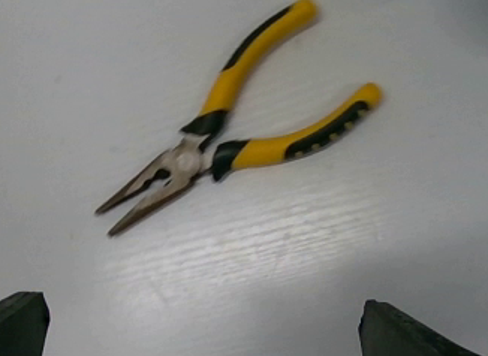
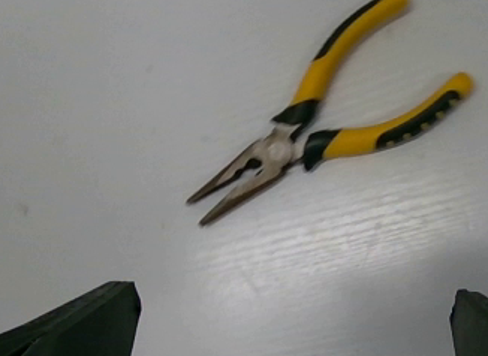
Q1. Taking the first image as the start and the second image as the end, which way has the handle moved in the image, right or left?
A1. right

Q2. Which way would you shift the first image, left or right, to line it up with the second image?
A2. right

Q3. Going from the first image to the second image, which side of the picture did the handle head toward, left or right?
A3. right

